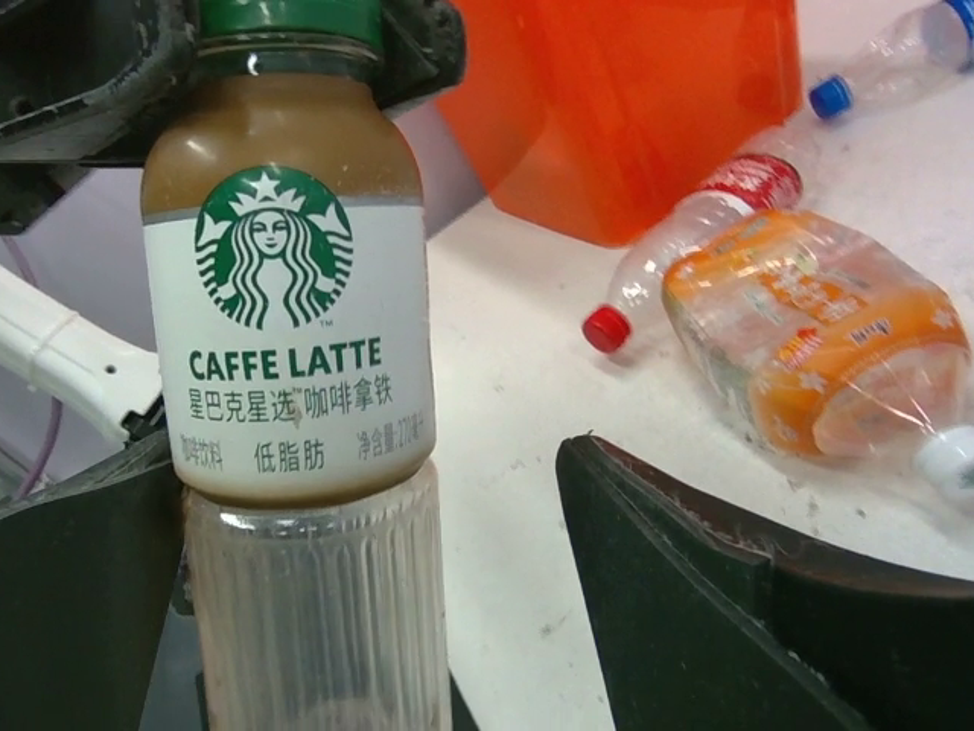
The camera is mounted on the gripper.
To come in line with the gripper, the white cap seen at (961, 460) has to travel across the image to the left.
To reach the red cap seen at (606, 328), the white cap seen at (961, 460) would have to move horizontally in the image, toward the left.
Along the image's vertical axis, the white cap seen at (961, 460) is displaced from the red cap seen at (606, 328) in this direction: down.
